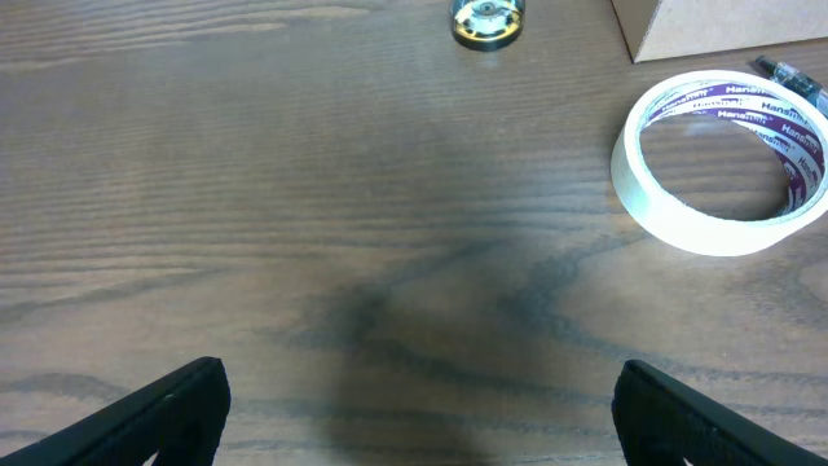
Suppose a sheet of paper hides the photo's left half. Would most of the white tape roll be hidden?
A: yes
B: no
B
If arms enter from the left and right edges of the photo and the nearer arm always does the grasp, should the left arm take the white tape roll?
A: no
B: yes
A
